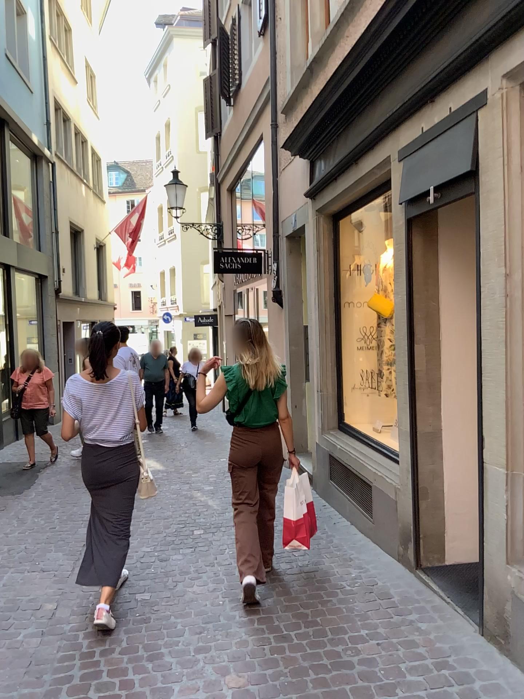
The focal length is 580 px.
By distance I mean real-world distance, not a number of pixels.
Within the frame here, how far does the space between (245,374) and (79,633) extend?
1.64 metres

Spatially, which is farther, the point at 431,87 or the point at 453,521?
the point at 453,521

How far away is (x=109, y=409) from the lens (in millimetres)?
3230

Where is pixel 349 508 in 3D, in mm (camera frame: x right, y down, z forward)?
(707, 1314, 4766)

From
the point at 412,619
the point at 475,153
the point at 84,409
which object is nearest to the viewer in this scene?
the point at 475,153

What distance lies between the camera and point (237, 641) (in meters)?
2.86

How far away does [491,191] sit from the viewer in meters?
2.52

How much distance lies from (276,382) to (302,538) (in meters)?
1.01

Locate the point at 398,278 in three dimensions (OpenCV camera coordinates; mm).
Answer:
(833, -424, 3580)

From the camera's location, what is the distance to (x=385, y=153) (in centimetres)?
363

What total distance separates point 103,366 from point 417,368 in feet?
6.14

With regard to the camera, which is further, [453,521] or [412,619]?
[453,521]

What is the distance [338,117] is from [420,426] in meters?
2.33

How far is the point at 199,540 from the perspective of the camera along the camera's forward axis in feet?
14.3

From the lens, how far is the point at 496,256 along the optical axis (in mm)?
2512

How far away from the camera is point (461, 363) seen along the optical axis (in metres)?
3.40

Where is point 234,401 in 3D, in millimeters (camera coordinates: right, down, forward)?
(-169, 321, 3467)

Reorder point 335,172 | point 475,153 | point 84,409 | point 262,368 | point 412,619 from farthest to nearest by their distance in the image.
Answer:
1. point 335,172
2. point 262,368
3. point 84,409
4. point 412,619
5. point 475,153

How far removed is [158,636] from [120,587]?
2.09ft

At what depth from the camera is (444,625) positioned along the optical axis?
9.37 feet

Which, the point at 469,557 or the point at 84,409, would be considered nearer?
the point at 84,409

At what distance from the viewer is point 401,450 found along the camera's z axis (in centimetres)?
368

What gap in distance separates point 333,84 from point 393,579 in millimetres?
3258
